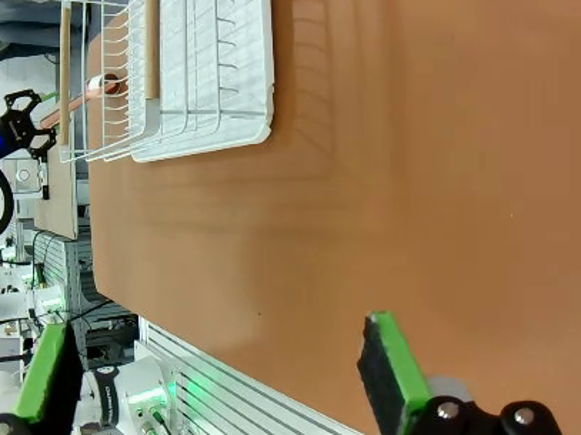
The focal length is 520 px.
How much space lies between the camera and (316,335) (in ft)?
1.698

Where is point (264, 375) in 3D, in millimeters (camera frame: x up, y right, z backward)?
(-190, -28, -601)

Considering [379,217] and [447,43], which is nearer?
[447,43]

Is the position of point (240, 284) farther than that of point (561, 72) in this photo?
Yes

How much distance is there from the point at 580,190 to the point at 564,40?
0.094 metres

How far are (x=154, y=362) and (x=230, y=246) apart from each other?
501mm

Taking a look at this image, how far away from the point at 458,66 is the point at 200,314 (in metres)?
0.533

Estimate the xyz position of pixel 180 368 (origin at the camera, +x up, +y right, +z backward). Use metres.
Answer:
(-0.293, -0.207, -0.951)

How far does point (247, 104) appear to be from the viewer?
608 millimetres

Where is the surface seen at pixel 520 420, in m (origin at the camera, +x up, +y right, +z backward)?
(-0.047, 0.055, -0.108)

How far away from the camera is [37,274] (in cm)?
227.6

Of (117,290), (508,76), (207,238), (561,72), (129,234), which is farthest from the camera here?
(117,290)

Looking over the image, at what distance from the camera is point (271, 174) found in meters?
0.577

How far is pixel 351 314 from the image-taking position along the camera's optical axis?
0.471 meters

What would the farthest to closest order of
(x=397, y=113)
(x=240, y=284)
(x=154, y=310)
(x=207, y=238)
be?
(x=154, y=310) → (x=207, y=238) → (x=240, y=284) → (x=397, y=113)

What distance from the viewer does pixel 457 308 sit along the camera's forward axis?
37.1cm

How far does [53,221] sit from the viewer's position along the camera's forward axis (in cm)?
200.8

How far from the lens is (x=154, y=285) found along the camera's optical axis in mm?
918

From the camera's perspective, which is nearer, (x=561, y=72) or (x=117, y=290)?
(x=561, y=72)

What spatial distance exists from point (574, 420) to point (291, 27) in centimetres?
45.5

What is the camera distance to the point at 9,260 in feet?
7.878

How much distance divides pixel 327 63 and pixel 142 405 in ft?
2.544

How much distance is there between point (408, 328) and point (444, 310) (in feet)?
0.139
